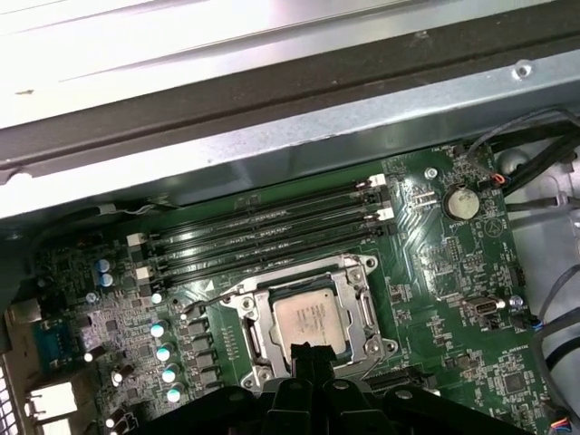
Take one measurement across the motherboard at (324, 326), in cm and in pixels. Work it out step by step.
Actual span ~ 27.9 cm
Edges: (91, 379), (524, 282)
Apparent span = sqrt((524 - 91)**2 + (379 - 282)**2) = 444 px
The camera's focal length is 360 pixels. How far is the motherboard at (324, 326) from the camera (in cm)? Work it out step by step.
Distance from the camera = focal length * actual span / apparent span = 360 * 27.9 / 444 = 22.6 cm
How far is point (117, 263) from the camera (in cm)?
22.4
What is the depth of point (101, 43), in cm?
23.8
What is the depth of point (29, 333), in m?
0.206
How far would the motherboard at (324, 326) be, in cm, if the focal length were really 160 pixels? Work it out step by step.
Distance from the camera = focal length * actual span / apparent span = 160 * 27.9 / 444 = 10.1 cm
